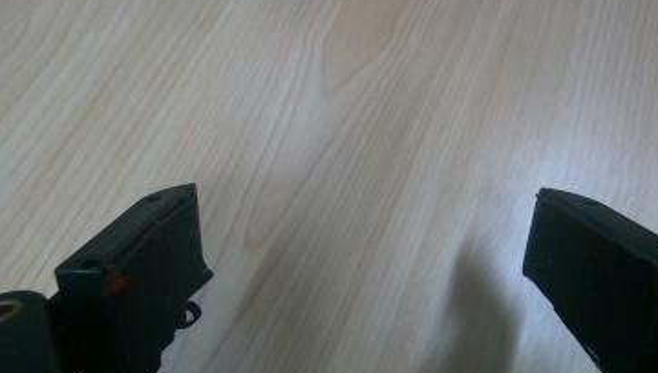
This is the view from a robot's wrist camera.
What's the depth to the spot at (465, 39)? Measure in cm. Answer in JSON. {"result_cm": 14.6}
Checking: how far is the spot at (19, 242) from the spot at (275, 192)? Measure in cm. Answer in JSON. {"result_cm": 8.4}
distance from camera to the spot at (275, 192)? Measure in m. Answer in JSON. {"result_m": 0.127}
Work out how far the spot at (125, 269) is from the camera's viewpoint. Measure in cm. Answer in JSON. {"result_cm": 6.2}
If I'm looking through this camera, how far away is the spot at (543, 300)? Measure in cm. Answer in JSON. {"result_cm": 11.0}
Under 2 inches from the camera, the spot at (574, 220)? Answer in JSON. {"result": false}
